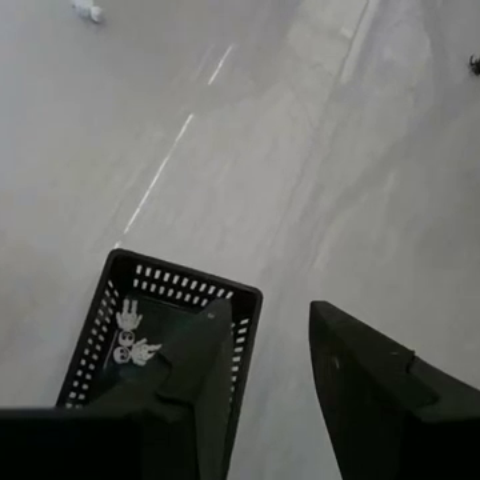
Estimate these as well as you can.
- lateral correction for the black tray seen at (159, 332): Left.
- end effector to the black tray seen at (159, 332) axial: 19.3 cm.
